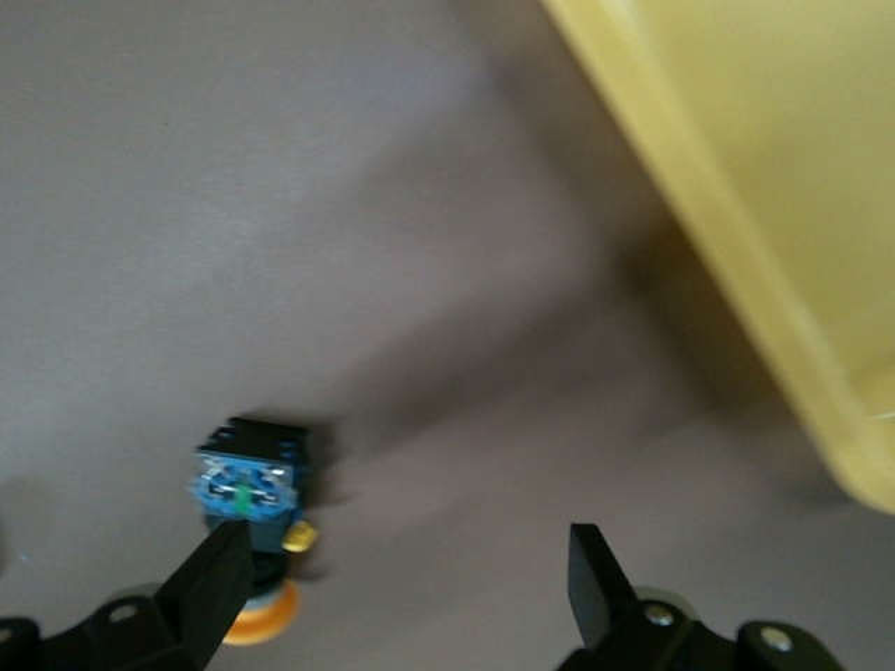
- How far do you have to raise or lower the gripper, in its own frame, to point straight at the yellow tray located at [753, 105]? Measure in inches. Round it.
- You'd move 5 in up.
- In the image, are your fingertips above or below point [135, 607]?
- In the image, the fingertips are above point [135, 607].
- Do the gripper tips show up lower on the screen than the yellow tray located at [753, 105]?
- Yes.
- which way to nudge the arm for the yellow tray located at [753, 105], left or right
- Going by the photo, right.
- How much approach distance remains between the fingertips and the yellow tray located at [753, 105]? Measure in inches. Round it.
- Close to 1 in.
